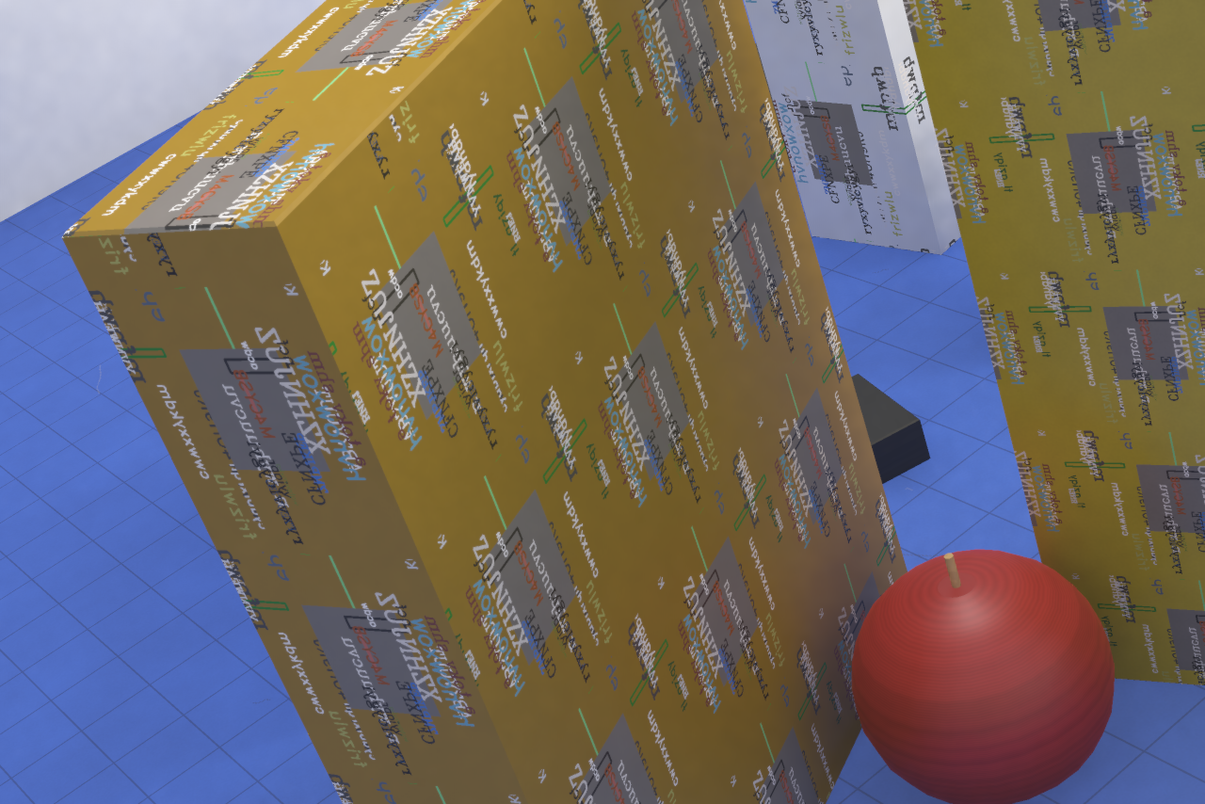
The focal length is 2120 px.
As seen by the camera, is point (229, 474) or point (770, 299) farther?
point (770, 299)

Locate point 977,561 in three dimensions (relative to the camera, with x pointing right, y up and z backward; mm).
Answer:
(103, -44, -581)

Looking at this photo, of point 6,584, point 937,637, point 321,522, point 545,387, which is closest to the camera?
point 321,522

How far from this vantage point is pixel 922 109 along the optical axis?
0.830m

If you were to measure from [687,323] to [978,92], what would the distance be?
0.092m

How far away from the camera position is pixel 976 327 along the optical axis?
0.804 m

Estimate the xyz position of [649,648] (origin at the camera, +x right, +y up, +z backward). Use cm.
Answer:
(1.2, -6.1, -52.3)

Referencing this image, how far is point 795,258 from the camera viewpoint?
59.5cm

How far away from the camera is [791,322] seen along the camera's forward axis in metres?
0.593

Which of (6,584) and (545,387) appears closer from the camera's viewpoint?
(545,387)

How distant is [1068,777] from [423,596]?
0.712ft

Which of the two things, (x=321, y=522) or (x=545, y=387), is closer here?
(x=321, y=522)

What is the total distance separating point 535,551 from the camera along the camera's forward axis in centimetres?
47.8

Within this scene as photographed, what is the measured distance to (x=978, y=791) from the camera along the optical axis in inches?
22.33

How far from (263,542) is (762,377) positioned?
0.170 metres

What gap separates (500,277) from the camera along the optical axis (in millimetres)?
466

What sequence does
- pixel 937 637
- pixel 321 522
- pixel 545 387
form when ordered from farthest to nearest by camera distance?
pixel 937 637 > pixel 545 387 > pixel 321 522

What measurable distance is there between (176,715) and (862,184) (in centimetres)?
34.4

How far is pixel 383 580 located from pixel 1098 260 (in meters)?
0.207

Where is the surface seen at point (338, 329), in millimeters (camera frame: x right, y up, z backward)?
(-52, 14, -416)

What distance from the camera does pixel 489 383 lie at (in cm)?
46.2

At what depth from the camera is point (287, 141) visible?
17.01 inches

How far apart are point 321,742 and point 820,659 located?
0.172m
